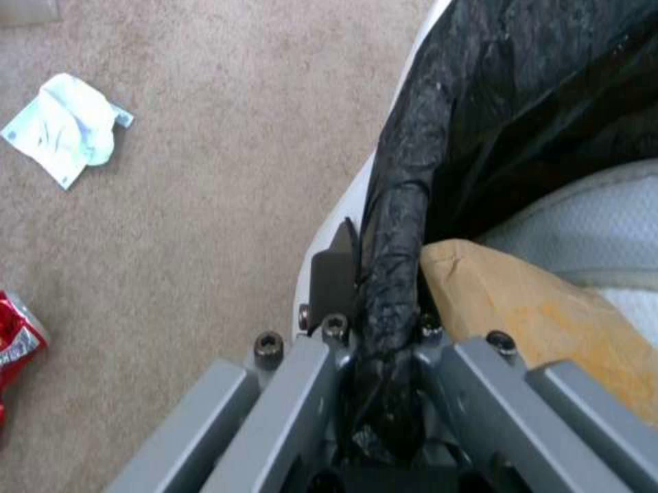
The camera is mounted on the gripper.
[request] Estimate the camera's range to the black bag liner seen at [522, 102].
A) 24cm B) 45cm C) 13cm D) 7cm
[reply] C) 13cm
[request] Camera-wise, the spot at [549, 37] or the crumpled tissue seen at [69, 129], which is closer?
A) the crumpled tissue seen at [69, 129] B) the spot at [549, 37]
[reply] B) the spot at [549, 37]
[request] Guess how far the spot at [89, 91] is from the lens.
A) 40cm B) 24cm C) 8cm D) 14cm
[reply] A) 40cm
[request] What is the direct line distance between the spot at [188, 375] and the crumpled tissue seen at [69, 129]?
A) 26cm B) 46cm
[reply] A) 26cm
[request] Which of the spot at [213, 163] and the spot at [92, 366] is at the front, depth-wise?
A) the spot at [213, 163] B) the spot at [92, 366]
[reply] B) the spot at [92, 366]
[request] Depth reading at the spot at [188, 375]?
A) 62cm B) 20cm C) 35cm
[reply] C) 35cm
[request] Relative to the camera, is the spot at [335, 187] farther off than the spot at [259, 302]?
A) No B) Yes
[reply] B) Yes
